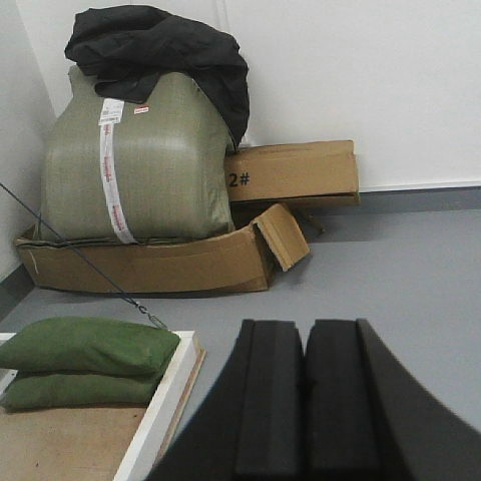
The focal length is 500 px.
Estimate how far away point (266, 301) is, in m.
1.686
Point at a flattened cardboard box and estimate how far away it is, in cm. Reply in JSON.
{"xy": [164, 263], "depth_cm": 164.7}
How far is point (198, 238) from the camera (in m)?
1.607
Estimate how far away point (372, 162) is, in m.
2.044
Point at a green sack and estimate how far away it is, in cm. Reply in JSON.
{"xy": [134, 165], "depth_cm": 155.1}
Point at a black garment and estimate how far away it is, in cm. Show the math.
Location: (164, 50)
Opposite edges: (74, 31), (247, 93)
Apparent size = √((247 - 74)² + (93 - 31)²) = 184 px
Actual size ≈ 60.7 cm
Depth = focal length × actual size / apparent size = 500 × 60.7 / 184 = 164.9 cm
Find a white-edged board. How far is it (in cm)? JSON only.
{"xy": [169, 401], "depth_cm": 124.0}
